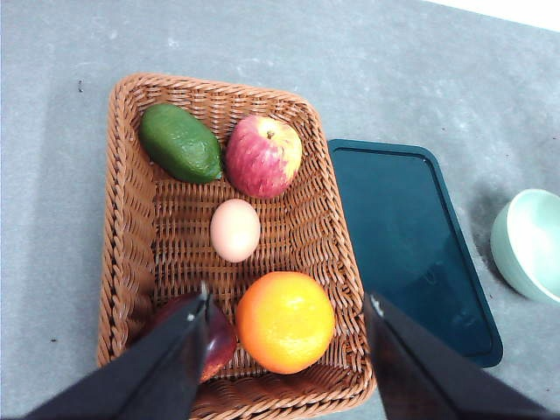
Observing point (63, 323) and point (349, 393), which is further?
point (63, 323)

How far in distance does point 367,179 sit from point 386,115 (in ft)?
0.410

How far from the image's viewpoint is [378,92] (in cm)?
56.4

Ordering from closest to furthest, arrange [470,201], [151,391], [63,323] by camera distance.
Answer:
[151,391] → [63,323] → [470,201]

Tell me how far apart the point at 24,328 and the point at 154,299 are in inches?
3.68

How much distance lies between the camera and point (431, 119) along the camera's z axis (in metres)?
0.575

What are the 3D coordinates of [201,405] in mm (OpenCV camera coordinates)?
(-60, 131, 266)

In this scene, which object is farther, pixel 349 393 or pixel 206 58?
pixel 206 58

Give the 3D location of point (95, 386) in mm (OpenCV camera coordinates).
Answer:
(-37, 34, 77)

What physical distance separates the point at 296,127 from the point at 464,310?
0.878 feet

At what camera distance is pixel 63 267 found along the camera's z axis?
0.326 meters

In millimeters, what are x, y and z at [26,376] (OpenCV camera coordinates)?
(-189, 120, 284)

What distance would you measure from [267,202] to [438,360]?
12.87 inches

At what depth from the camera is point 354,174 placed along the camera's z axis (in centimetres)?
47.2

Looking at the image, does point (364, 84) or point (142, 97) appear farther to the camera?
point (364, 84)

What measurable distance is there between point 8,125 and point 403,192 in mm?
418

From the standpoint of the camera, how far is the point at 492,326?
430mm

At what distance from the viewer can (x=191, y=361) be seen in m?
0.102

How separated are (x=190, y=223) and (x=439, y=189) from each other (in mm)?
314

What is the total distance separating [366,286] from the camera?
1.333ft

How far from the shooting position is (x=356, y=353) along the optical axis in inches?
12.33

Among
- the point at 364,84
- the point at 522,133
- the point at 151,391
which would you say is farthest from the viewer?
the point at 522,133

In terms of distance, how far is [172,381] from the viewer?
9.1 centimetres
